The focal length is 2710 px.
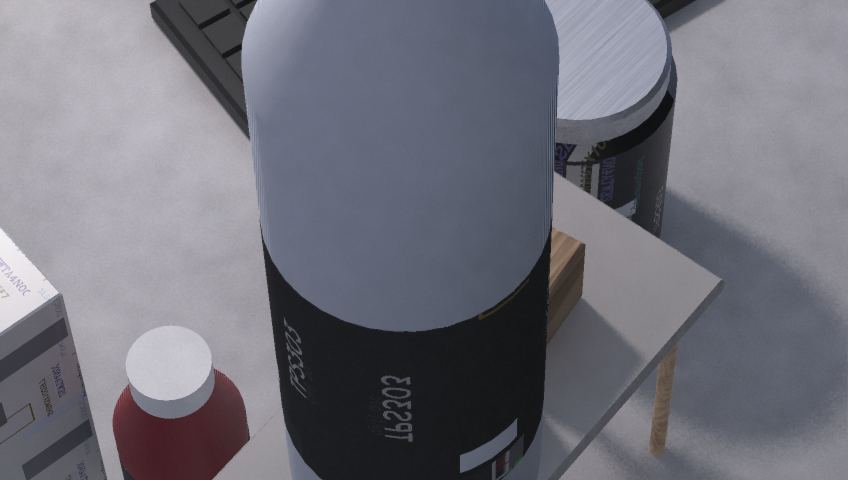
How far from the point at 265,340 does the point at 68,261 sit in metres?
0.091

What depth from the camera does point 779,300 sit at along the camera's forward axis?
1.109 meters

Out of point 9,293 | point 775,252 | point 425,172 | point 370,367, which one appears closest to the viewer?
point 425,172

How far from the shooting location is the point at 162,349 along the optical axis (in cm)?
94.6

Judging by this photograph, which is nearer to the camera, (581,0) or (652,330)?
(652,330)

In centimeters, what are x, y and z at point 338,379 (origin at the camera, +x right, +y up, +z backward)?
(-2.6, -4.2, -82.6)

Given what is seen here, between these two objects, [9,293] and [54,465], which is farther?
[54,465]

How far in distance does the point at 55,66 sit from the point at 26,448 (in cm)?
23.8

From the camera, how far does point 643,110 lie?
101.5 cm

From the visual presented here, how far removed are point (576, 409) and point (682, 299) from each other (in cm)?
6.0

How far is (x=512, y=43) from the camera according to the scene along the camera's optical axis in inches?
28.54

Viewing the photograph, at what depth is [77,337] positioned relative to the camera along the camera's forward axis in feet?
3.623

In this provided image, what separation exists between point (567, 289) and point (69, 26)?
33.1 cm

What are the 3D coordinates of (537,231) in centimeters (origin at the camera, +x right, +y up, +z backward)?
(3.3, 0.2, -78.9)

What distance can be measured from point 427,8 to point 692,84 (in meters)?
0.480

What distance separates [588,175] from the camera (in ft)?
3.377

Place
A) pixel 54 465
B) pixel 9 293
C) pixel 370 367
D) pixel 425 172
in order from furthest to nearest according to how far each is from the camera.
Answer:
pixel 54 465
pixel 9 293
pixel 370 367
pixel 425 172

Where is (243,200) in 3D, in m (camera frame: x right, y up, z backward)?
(-0.076, 0.017, -1.139)

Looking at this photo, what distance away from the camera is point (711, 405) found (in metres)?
1.083

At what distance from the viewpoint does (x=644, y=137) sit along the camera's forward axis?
1026mm

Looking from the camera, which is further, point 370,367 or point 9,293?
point 9,293

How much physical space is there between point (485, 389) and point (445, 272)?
78 millimetres

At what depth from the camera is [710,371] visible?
1.091 m
